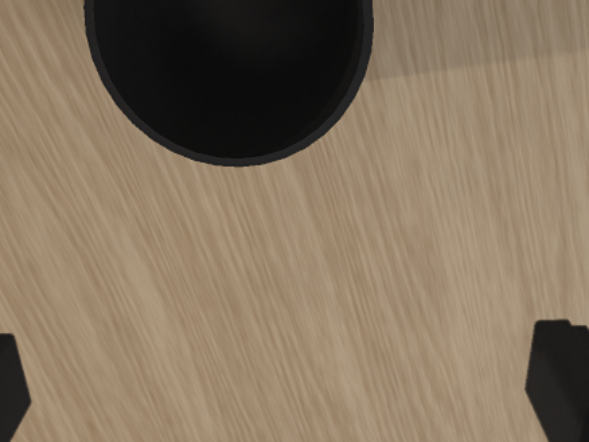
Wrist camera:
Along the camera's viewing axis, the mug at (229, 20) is 30.7 centimeters out.
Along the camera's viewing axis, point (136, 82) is 24.1 centimeters out.
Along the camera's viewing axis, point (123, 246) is 35.8 centimeters out.
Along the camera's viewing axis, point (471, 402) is 39.3 centimeters out.
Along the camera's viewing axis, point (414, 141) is 33.1 centimeters out.
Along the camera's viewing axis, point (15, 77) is 32.4 centimeters out.
